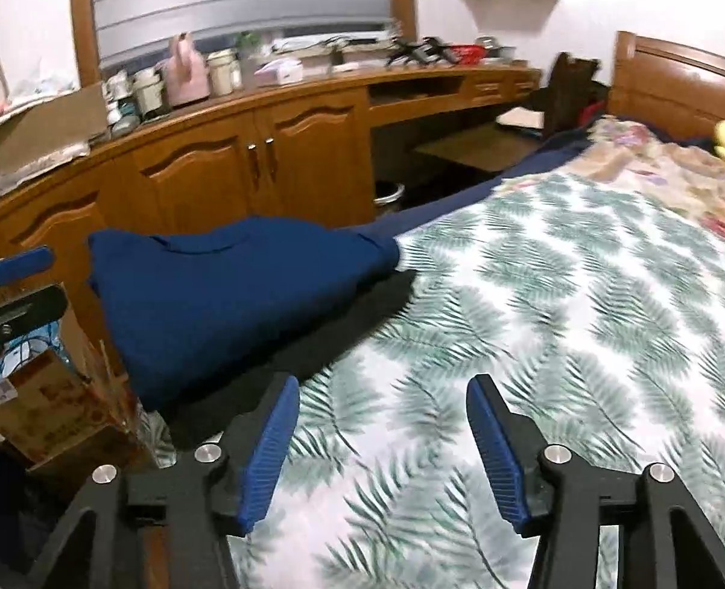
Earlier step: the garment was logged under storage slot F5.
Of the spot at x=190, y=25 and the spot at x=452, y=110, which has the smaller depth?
The spot at x=190, y=25
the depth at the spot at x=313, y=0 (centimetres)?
About 122.4 centimetres
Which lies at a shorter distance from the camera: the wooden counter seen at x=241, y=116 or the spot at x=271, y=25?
The wooden counter seen at x=241, y=116
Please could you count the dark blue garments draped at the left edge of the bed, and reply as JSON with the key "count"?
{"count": 1}
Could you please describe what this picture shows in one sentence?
A gripper's dark fingers are held over a bed with a leafy cover and a dark blue garment at its edge, with a long wooden cabinet holding assorted items behind it.
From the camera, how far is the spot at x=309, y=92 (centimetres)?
About 99.8 centimetres
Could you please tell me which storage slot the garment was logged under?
The garment was logged under storage slot F5.
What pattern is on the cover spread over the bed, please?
Green fern-like leaves on white
